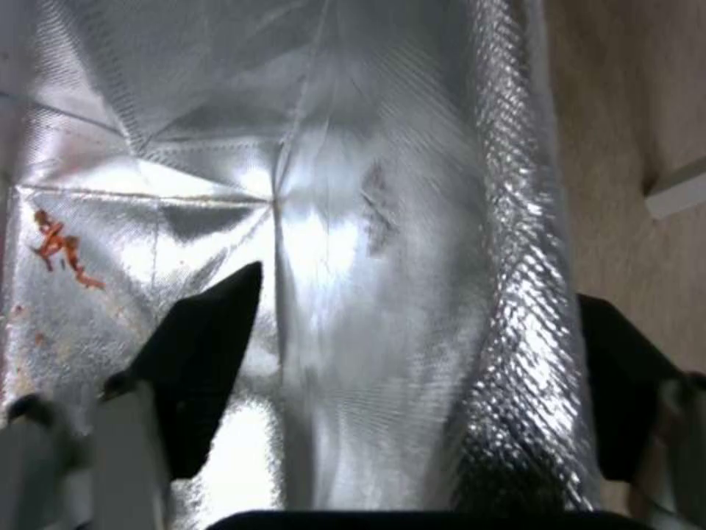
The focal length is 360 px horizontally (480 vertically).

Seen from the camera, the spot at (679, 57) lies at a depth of 24.0 inches.
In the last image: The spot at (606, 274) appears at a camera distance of 17.5 inches.
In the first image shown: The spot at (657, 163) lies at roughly 21.1 inches from the camera.
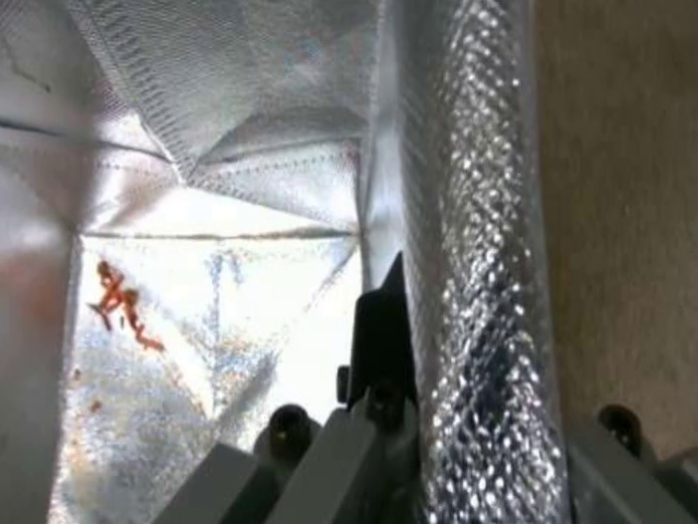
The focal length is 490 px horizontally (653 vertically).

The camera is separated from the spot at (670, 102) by 16.9 inches.
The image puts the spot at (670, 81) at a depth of 17.2 inches.
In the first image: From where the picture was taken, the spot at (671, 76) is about 23.3 inches away.
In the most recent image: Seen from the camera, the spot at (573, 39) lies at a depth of 17.1 inches.
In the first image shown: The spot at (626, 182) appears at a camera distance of 19.7 inches.
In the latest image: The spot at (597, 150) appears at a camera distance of 15.6 inches.
